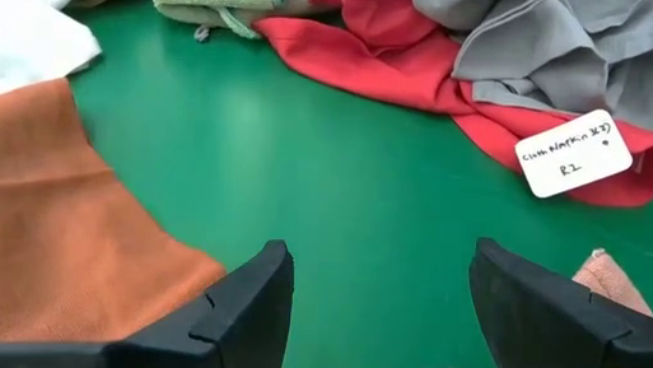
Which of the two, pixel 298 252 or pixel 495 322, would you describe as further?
pixel 298 252

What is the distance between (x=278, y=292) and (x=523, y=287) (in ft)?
0.161

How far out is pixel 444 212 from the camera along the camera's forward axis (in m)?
0.225

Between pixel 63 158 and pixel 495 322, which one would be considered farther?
pixel 63 158

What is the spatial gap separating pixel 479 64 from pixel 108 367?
273 millimetres

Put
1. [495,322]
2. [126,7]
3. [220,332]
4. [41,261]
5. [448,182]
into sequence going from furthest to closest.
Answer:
[126,7]
[448,182]
[41,261]
[495,322]
[220,332]

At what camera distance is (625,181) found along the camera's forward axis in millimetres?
227

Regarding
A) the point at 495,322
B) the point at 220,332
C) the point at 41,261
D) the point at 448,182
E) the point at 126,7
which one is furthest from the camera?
the point at 126,7

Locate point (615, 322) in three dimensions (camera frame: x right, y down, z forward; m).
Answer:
(0.045, 0.021, 0.061)

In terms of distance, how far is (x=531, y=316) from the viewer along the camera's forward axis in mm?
75

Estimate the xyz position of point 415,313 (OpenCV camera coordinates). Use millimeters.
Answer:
(40, 58, 182)

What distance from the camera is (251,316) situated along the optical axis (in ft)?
0.234

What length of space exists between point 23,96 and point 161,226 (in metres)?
0.098

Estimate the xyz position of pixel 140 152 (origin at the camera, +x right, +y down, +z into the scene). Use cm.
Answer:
(-10.3, -1.8, 23.2)

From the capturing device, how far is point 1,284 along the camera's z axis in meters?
0.160

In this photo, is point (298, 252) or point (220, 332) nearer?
point (220, 332)

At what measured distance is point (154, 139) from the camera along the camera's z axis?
24.0cm

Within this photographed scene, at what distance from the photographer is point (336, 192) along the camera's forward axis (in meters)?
0.227

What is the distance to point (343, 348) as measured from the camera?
0.168 meters

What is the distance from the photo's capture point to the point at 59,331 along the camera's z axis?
15.5 centimetres

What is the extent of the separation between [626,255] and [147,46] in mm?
337

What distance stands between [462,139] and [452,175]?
0.111ft

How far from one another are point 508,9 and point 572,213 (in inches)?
5.02
